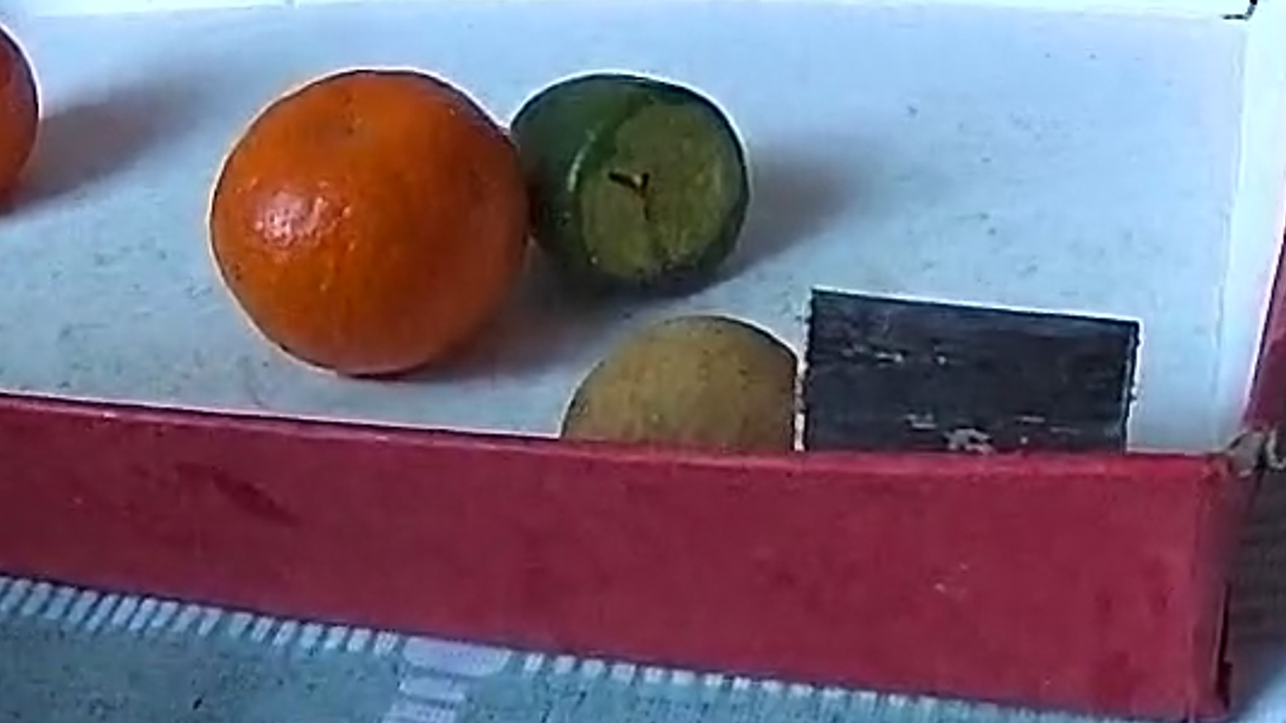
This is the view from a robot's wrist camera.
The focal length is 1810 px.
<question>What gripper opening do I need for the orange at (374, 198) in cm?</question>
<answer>4.3</answer>
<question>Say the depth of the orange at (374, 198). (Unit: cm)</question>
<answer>22.9</answer>
